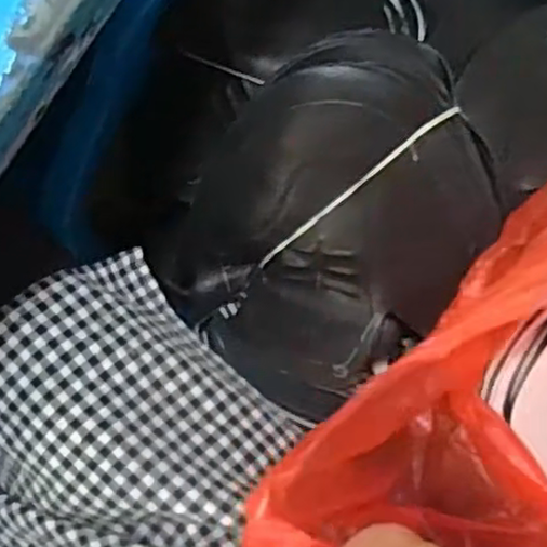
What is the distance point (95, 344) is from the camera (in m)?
0.386

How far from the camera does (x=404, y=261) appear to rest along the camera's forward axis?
18.85 inches

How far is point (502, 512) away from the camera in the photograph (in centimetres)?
40.7

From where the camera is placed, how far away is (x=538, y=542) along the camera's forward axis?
0.389 metres

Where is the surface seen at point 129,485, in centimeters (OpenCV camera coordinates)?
(-7.3, 10.7, 36.4)

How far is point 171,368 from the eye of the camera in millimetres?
402

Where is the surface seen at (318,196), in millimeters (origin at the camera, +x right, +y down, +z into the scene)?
(26, -48, 471)

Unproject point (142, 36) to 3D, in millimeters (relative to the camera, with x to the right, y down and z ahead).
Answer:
(-91, -162, 500)

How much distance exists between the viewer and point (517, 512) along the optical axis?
1.319 feet

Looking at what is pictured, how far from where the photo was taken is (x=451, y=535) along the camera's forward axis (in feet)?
1.301

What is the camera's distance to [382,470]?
0.398 meters

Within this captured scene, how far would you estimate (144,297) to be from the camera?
17.38 inches
